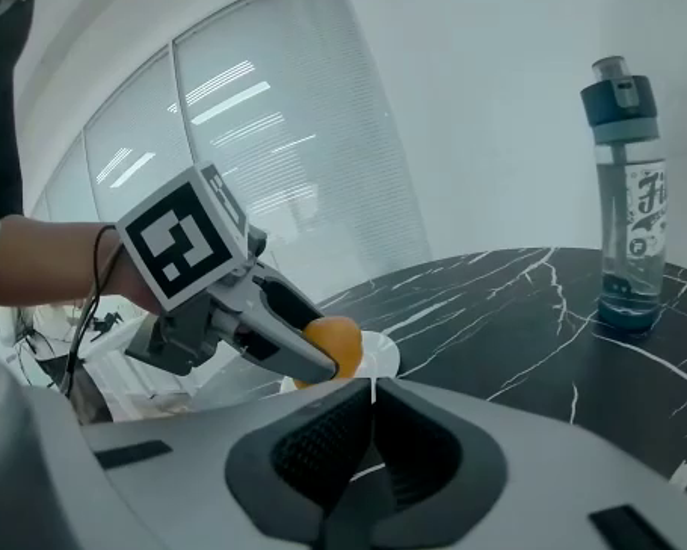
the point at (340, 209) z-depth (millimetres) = 1138
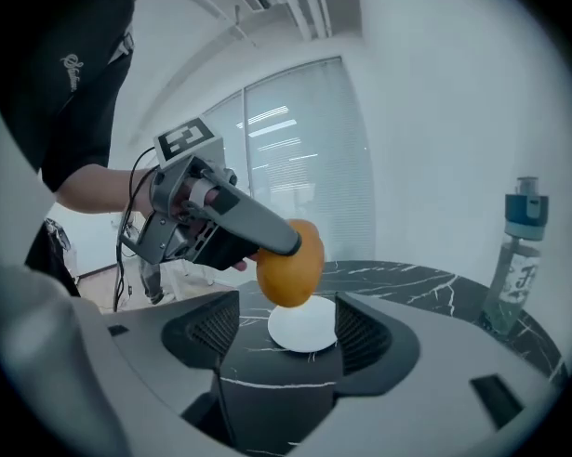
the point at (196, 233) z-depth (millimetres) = 135
